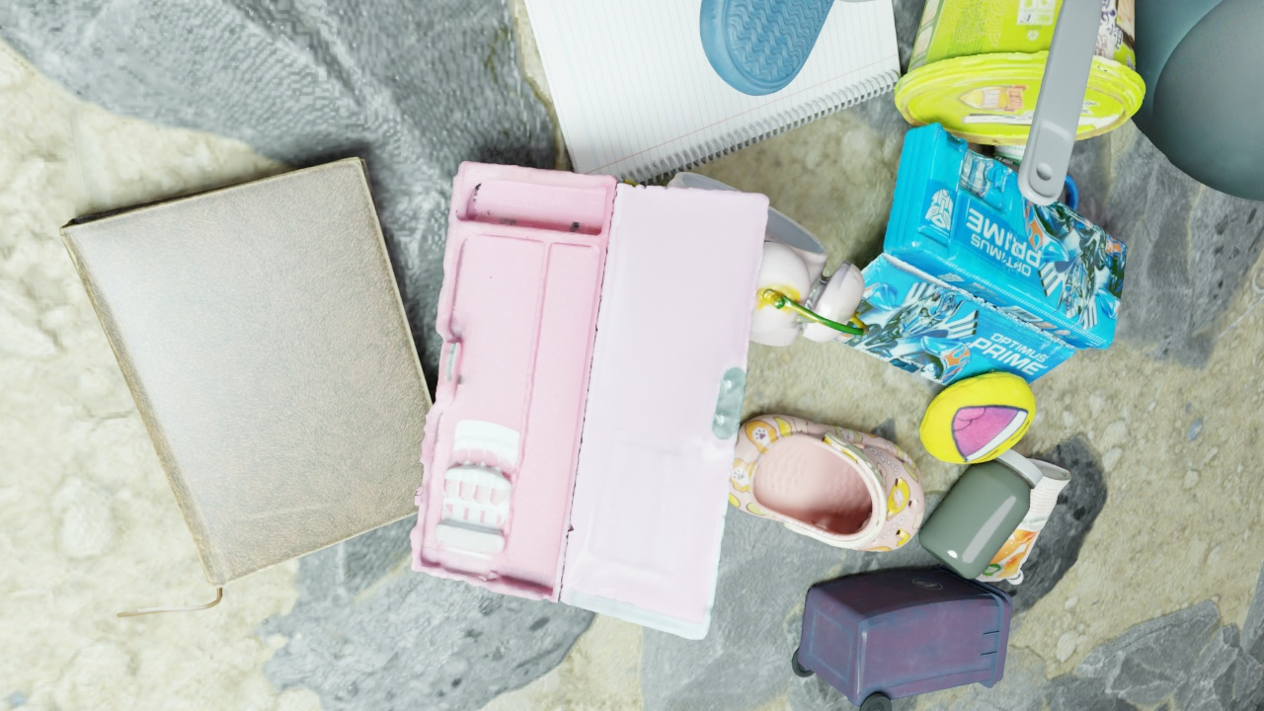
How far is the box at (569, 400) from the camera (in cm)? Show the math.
Endpoints: (611, 180), (557, 602)
Real size ≈ 22.9 cm
Apparent size = √((611 - 557)² + (602 - 180)²) = 425 px
Focal length ≈ 910 px
Depth = focal length × real size / apparent size = 910 × 22.9 / 425 = 49.0 cm
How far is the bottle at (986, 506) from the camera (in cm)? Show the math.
Endpoints: (1022, 456), (943, 563)
Real size ≈ 11.3 cm
Apparent size = √((1022 - 943)² + (563 - 456)²) = 133 px
Depth = focal length × real size / apparent size = 910 × 11.3 / 133 = 77.3 cm
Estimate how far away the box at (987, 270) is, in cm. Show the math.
Endpoints: (863, 269), (1109, 345)
Real size ≈ 18.9 cm
Apparent size = √((1109 - 863)² + (345 - 269)²) = 257 px
Depth = focal length × real size / apparent size = 910 × 18.9 / 257 = 66.9 cm
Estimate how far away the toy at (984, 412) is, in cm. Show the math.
Endpoints: (922, 418), (1034, 417)
Real size ≈ 9.0 cm
Apparent size = √((1034 - 922)² + (418 - 417)²) = 112 px
Depth = focal length × real size / apparent size = 910 × 9.0 / 112 = 73.1 cm
